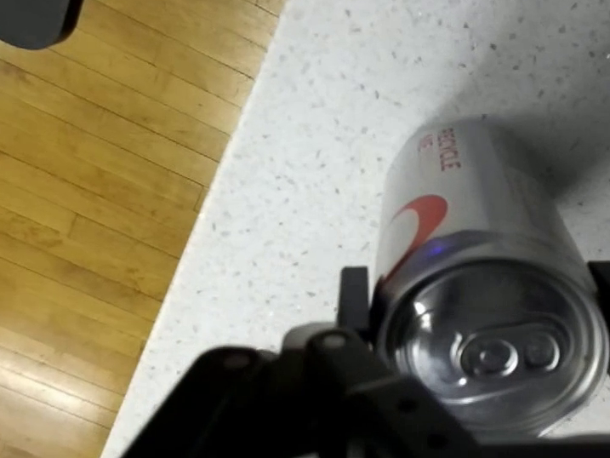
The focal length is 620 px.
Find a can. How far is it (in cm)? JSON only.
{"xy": [489, 323], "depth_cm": 14.1}
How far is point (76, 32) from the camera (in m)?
1.093
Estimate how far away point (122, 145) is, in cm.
118.4
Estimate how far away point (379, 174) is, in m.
0.238
